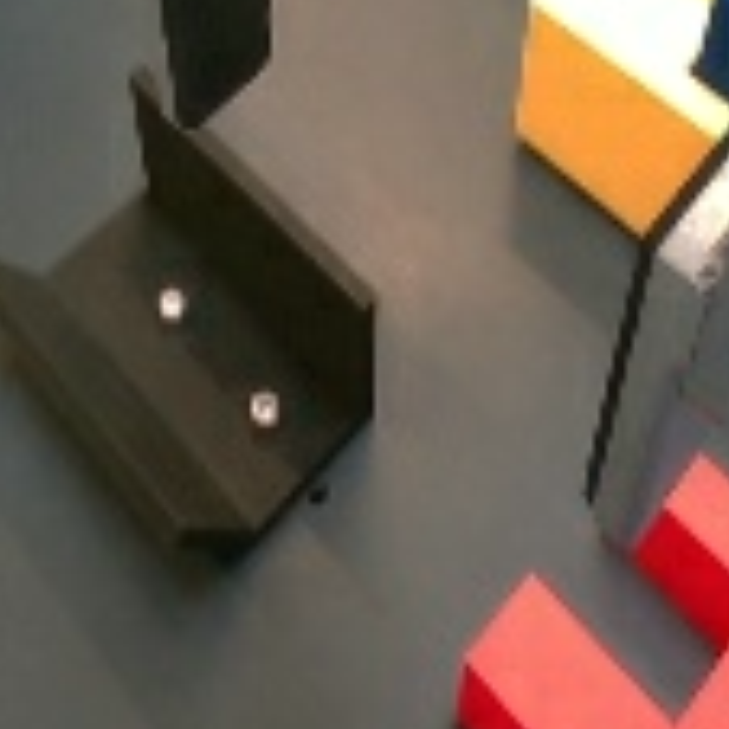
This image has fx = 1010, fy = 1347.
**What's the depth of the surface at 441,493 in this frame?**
13.6 inches

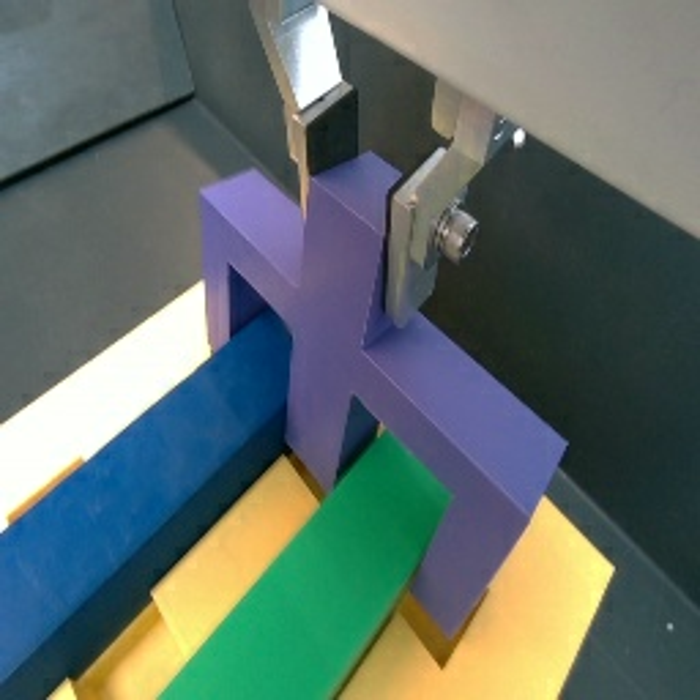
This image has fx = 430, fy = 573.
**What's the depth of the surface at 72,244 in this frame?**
13.1 inches

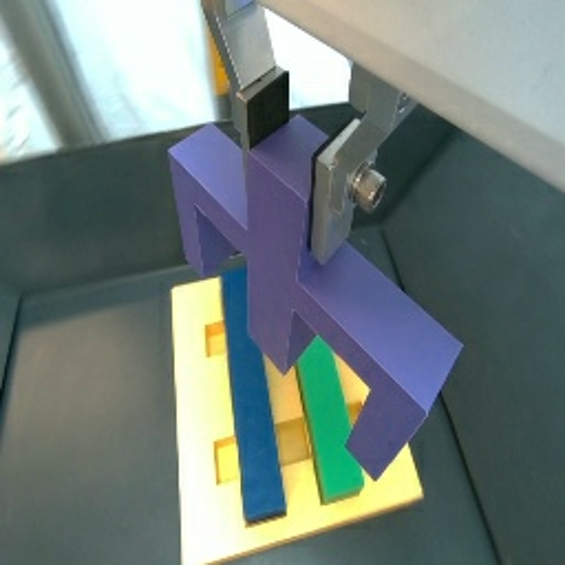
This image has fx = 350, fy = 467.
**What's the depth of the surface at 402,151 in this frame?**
18.7 inches

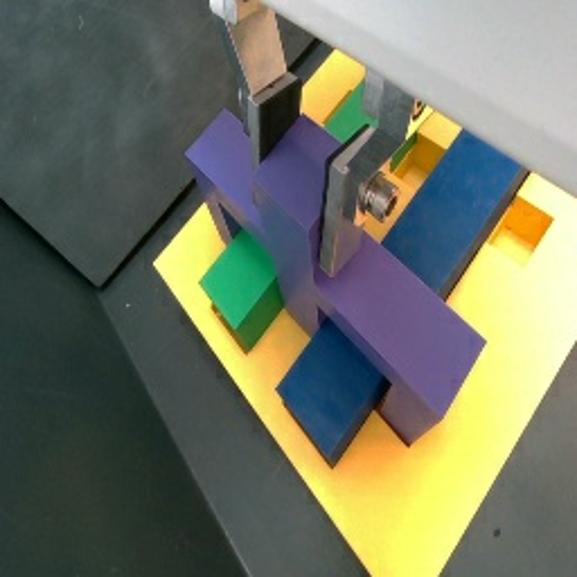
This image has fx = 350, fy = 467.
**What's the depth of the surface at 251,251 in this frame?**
8.5 inches

